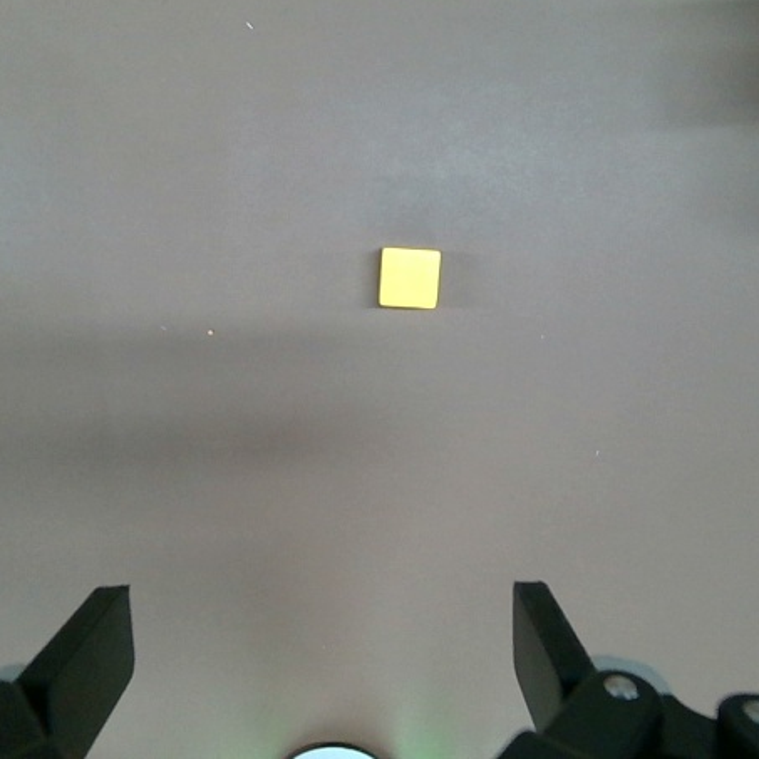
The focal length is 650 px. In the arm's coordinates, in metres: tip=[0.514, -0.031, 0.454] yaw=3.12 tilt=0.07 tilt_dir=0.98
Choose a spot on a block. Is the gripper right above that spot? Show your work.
Block: at (409, 278)
Spot straight below the gripper: (367, 338)
Offset right in the image ~ 0.039 m
Offset up in the image ~ 0.058 m
Image right, in the arm's axes = (cos(yaw), sin(yaw)) = (cos(3.12), sin(3.12)) = (-1.000, 0.022)
Image up, in the arm's axes = (-sin(yaw), cos(yaw)) = (-0.022, -1.000)
Move = offset right * image right + offset up * image up = 0.039 * (-1.000, 0.022) + 0.058 * (-0.022, -1.000) = (-0.040, -0.057) m
Goal = tip + move = (0.514, -0.031) + (-0.040, -0.057) = (0.474, -0.088) m
Length of the move = sqrt((-0.040)**2 + (-0.057)**2) = 0.070 m
Lined up (within 0.02 m)? 0.070 >= 0.02, so no
